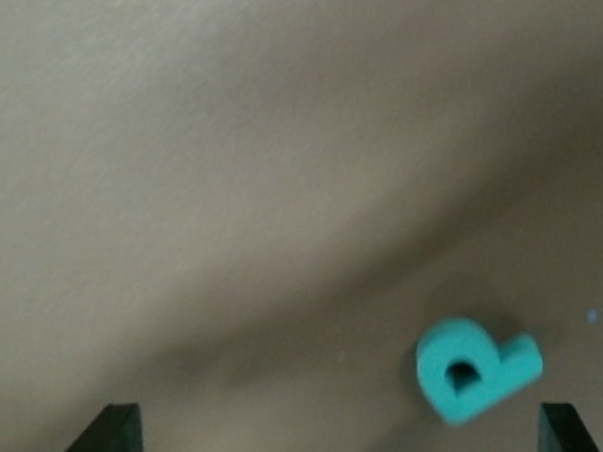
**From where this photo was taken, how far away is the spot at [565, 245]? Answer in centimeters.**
17.7

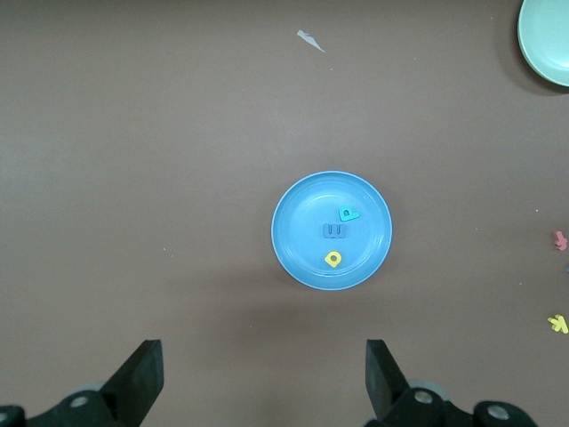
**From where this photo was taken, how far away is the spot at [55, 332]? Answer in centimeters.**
60.8

